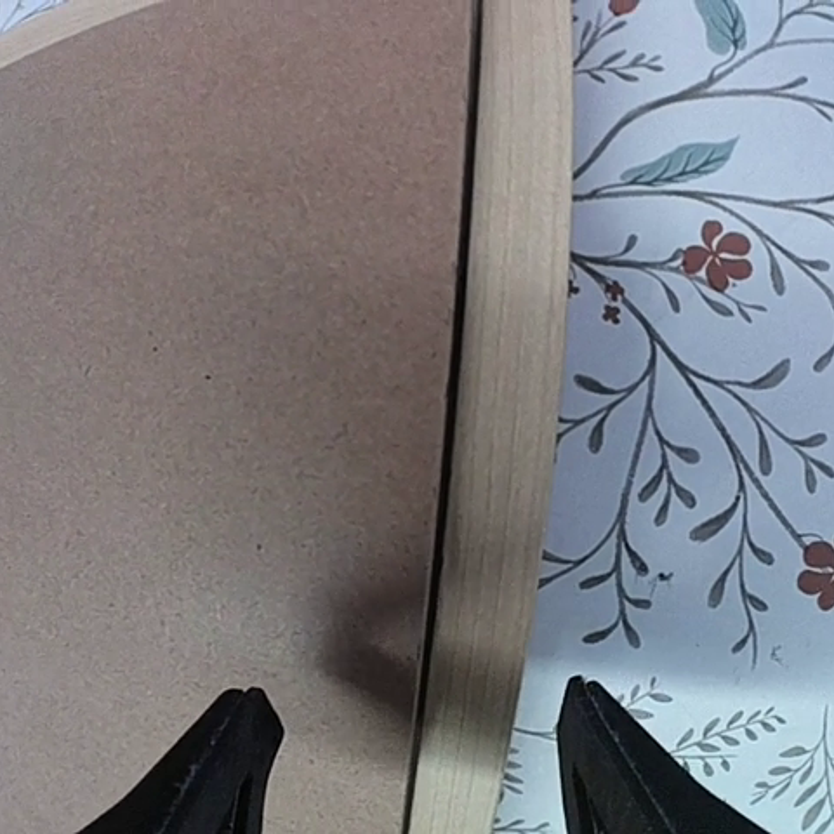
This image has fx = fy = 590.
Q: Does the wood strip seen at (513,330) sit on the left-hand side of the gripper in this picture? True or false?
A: false
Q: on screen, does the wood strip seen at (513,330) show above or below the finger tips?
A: above
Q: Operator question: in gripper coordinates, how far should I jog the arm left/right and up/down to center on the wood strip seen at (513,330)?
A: 1.8 cm right and 5.7 cm up
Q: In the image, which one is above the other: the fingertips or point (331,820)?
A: the fingertips
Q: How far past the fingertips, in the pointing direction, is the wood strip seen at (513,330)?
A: 3.6 cm
